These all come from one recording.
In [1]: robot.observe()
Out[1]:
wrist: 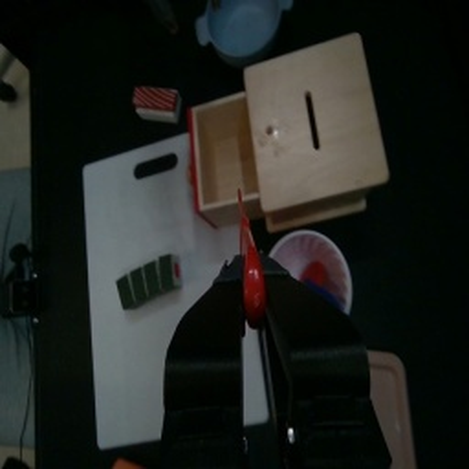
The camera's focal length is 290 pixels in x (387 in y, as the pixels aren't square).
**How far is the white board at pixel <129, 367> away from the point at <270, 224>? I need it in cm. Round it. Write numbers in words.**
Twenty-nine centimetres.

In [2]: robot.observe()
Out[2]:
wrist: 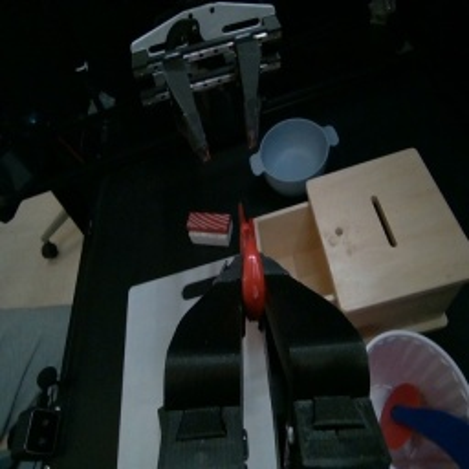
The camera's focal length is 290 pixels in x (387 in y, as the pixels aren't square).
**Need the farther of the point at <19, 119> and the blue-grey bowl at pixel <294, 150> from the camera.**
The point at <19, 119>.

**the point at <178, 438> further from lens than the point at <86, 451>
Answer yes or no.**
No.

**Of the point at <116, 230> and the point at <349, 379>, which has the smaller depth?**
The point at <349, 379>.

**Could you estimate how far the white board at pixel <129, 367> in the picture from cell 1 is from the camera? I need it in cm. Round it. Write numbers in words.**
Forty-six centimetres.

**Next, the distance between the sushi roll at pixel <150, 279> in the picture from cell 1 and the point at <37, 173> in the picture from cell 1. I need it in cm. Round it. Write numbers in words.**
Thirty-one centimetres.

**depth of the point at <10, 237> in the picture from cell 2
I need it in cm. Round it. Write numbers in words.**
One hundred eighty-six centimetres.

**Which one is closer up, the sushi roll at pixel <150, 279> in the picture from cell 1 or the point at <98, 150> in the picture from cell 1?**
The sushi roll at pixel <150, 279> in the picture from cell 1.

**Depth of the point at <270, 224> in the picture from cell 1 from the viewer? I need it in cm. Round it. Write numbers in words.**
Forty-five centimetres.

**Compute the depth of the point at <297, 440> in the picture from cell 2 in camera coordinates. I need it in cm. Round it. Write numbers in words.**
Seven centimetres.

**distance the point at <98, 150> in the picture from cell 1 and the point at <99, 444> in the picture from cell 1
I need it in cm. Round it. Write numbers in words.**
Thirty-eight centimetres.

